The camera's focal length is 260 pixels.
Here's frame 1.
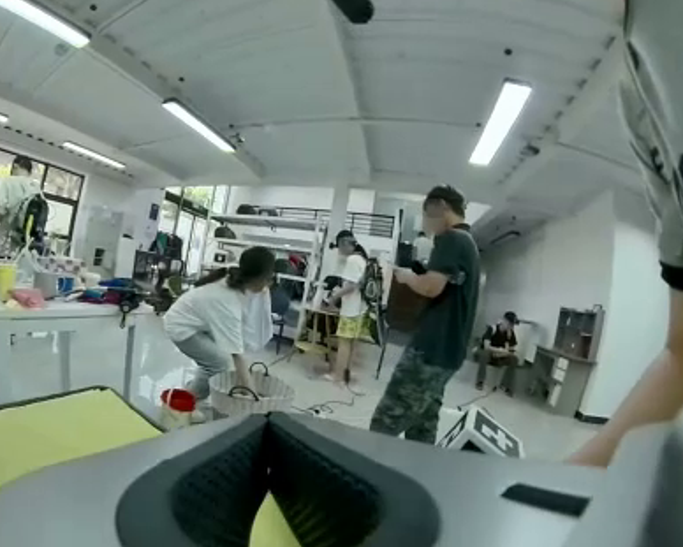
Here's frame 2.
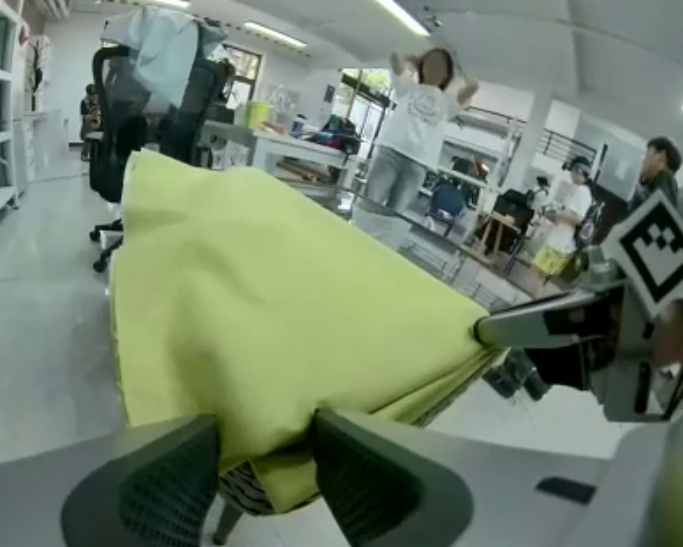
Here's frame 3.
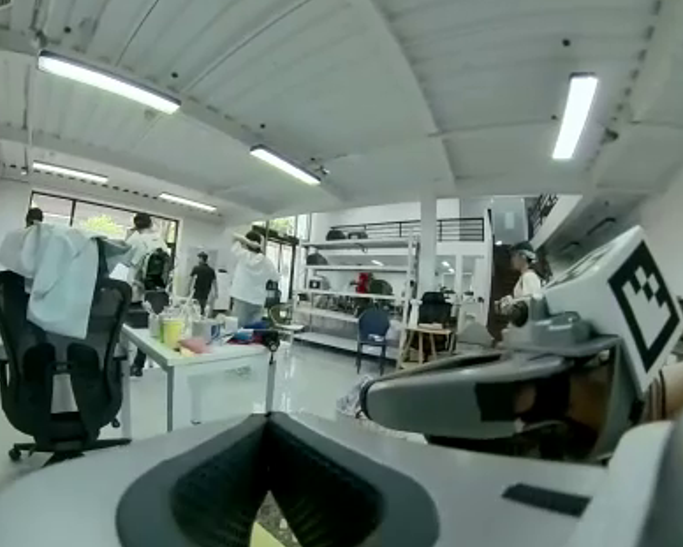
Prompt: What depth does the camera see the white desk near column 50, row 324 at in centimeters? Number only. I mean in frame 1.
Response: 45

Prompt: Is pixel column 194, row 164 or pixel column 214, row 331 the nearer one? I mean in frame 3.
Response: pixel column 214, row 331

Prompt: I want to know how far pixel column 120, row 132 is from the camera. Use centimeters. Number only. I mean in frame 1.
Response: 287

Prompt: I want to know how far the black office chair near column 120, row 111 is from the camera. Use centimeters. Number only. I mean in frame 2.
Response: 72

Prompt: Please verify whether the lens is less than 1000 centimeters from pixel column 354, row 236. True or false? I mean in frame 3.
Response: True

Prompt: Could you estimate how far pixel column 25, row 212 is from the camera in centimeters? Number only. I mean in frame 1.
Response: 104

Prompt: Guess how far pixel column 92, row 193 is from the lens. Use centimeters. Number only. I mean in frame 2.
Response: 166

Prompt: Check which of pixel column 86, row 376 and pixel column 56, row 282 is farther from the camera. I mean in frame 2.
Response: pixel column 56, row 282

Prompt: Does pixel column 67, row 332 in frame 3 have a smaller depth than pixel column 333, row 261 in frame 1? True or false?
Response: True

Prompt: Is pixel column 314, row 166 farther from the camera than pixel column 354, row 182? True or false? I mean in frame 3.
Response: False

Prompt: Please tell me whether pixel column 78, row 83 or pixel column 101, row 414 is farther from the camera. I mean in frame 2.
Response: pixel column 78, row 83

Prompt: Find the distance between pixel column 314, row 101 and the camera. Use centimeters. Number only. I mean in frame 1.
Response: 256

